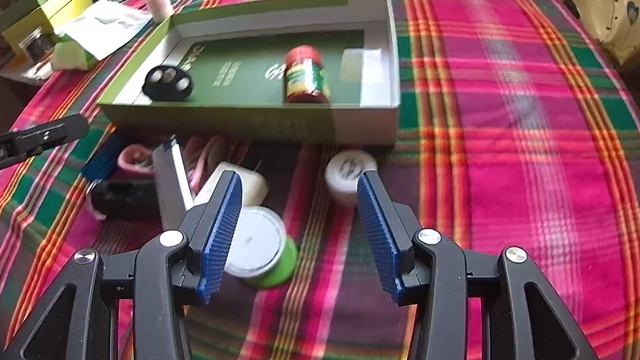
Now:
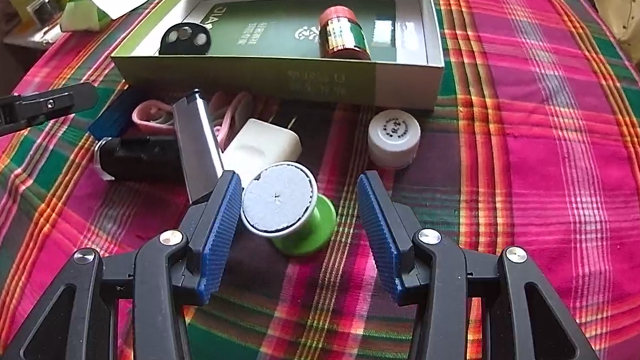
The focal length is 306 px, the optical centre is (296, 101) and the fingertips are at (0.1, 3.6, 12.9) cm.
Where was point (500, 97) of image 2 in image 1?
[464, 125]
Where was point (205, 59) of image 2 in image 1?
[181, 105]
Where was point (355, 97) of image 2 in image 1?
[317, 137]
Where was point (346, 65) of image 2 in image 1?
[303, 111]
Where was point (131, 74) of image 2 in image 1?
[117, 118]
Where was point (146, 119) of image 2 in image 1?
[131, 162]
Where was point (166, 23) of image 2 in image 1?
[147, 64]
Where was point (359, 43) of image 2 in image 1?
[318, 87]
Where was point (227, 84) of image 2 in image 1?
[202, 126]
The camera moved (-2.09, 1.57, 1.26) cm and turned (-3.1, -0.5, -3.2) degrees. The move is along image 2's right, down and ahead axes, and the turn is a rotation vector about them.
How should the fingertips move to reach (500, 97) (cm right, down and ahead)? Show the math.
Same point in image 1: (464, 125)
Lens distortion: too large to triangulate
Depth by eye ≈ 16.8 cm
Right of the camera ≈ 13.3 cm
Down from the camera ≈ -0.3 cm
From the fingertips = (right, down, depth) - fingertips = (13.3, -0.3, 16.8) - (0.1, 3.6, 12.9) = (13.2, -3.9, 3.9) cm
Is that point where the fingertips would close? no
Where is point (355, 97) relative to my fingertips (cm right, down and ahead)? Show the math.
Same point in image 1: (317, 137)
Lens distortion: small
Corrected for the turn = (317, 137) rotated by (3.1, 0.5, 3.2) degrees = (318, 122)
Disparity in x = 318 - 355 = -37 px
Pixels from centre = 318 - 296 = 22 px
Depth = (focal length * move right - pixels from centre * move ahead) / disparity = (306 * (-2.09) - 22 * 1.26) / (-37) = (-639.54 - 27.72) / (-37) = -667.26 / (-37) = 18.0 cm
Right of the camera = (x - centre x) * depth / focal length = (355 - 296) * 18.0 / 306 = 3.5 cm
Down from the camera = (y - centre y) * depth / focal length = (97 - 101) * 18.0 / 306 = -0.2 cm
From the fingertips = (right, down, depth) - fingertips = (3.5, -0.2, 18.0) - (0.1, 3.6, 12.9) = (3.4, -3.8, 5.1) cm
Is that point where the fingertips would close? no
